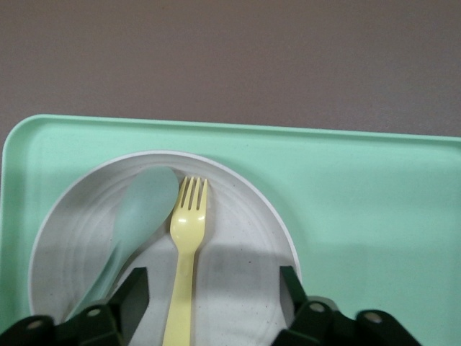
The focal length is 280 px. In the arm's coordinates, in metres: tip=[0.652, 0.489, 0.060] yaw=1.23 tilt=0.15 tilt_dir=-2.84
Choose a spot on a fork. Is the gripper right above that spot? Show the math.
Fork: at (189, 212)
Spot straight below the gripper: (224, 250)
Gap right in the picture ≈ -0.023 m
Gap up in the picture ≈ 0.032 m
Picture right, in the arm's axes = (cos(yaw), sin(yaw)) = (cos(1.23), sin(1.23)) = (0.334, 0.942)
Picture up, in the arm's axes = (-sin(yaw), cos(yaw)) = (-0.942, 0.334)
Move = gap right × picture right + gap up × picture up = -0.023 × (0.334, 0.942) + 0.032 × (-0.942, 0.334) = (-0.038, -0.011) m
New position = tip + move = (0.652, 0.489) + (-0.038, -0.011) = (0.614, 0.478) m
Length of the move = √((-0.038)² + (-0.011)²) = 0.040 m
Lined up (within 0.02 m)? 0.040 ≥ 0.02, so no
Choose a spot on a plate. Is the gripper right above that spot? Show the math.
Plate: at (247, 244)
Spot straight below the gripper: (224, 250)
Gap right in the picture ≈ 0.017 m
Gap up in the picture ≈ 0.005 m
Picture right, in the arm's axes = (cos(yaw), sin(yaw)) = (cos(1.23), sin(1.23)) = (0.334, 0.942)
Picture up, in the arm's axes = (-sin(yaw), cos(yaw)) = (-0.942, 0.334)
Move = gap right × picture right + gap up × picture up = 0.017 × (0.334, 0.942) + 0.005 × (-0.942, 0.334) = (0.001, 0.018) m
New position = tip + move = (0.652, 0.489) + (0.001, 0.018) = (0.653, 0.507) m
Length of the move = √(0.001² + 0.018²) = 0.018 m
Lined up (within 0.02 m)? 0.018 < 0.02, so yes
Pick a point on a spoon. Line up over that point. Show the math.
Spoon: at (148, 201)
Spot straight below the gripper: (224, 250)
Gap right in the picture ≈ -0.050 m
Gap up in the picture ≈ 0.042 m
Picture right, in the arm's axes = (cos(yaw), sin(yaw)) = (cos(1.23), sin(1.23)) = (0.334, 0.942)
Picture up, in the arm's axes = (-sin(yaw), cos(yaw)) = (-0.942, 0.334)
Move = gap right × picture right + gap up × picture up = -0.050 × (0.334, 0.942) + 0.042 × (-0.942, 0.334) = (-0.056, -0.033) m
New position = tip + move = (0.652, 0.489) + (-0.056, -0.033) = (0.596, 0.456) m
Length of the move = √((-0.056)² + (-0.033)²) = 0.065 m
Lined up to begin with (within 0.02 m)? 0.065 ≥ 0.02, so no
